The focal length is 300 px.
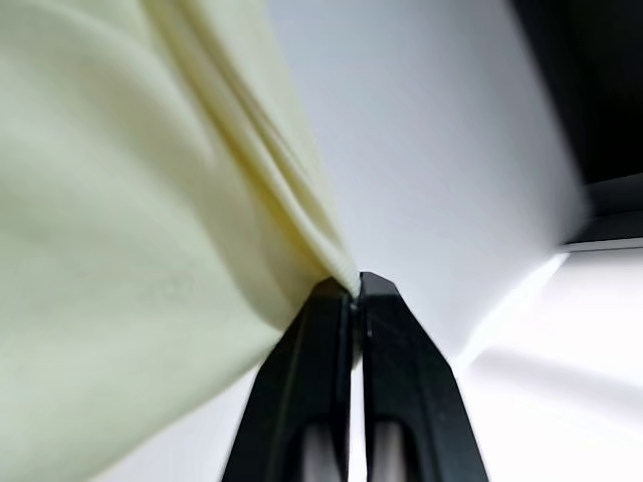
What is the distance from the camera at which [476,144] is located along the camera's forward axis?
2.851 feet

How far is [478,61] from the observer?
0.866 metres

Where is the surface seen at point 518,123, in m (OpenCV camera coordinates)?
(0.574, -0.413, 0.922)

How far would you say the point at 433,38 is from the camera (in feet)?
2.692

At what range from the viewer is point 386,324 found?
0.069 metres

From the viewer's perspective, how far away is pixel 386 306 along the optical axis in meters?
0.073

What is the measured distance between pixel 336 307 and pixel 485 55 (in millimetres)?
1094

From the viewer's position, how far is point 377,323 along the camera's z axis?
2.70 inches

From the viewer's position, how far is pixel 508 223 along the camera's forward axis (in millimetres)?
921

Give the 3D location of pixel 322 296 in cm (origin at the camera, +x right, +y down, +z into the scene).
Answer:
(-0.2, 1.0, 7.9)

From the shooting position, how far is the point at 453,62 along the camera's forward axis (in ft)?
2.756

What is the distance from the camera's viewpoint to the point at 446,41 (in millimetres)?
832

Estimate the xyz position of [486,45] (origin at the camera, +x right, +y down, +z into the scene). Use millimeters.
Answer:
(454, -616, 874)
